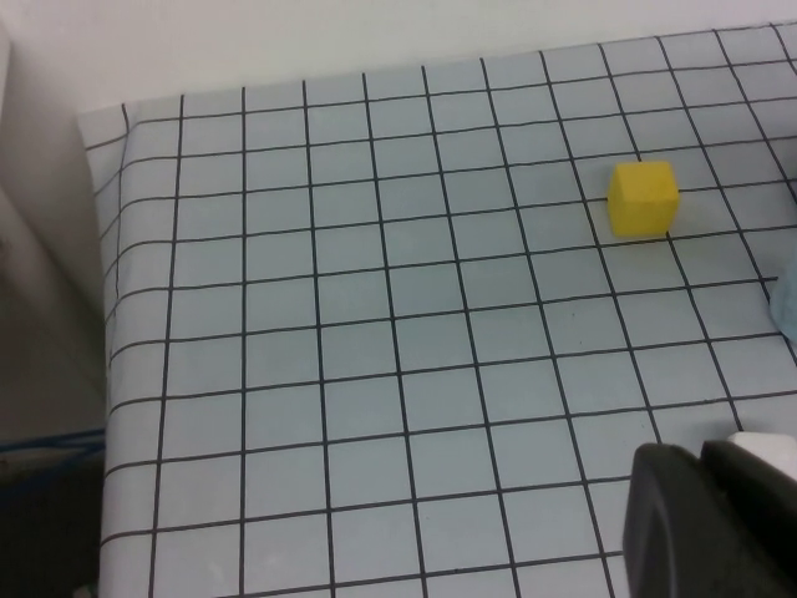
Seen from the camera, the yellow cube lies at a depth of 54.3 cm.
The yellow cube measures 5.3 cm across.
